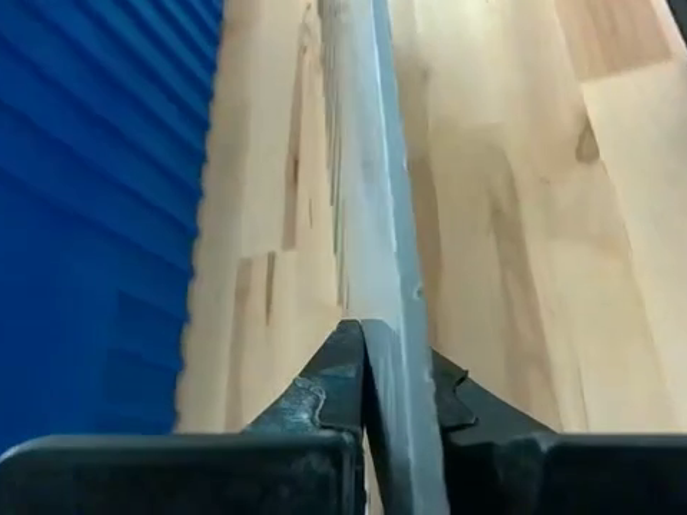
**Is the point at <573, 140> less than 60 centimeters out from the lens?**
yes

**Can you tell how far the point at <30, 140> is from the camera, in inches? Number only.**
8.3

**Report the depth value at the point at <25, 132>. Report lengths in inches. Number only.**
8.2

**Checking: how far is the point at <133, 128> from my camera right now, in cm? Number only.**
28.2

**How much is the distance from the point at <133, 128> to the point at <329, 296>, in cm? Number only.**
16.0

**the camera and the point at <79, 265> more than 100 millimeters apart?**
yes

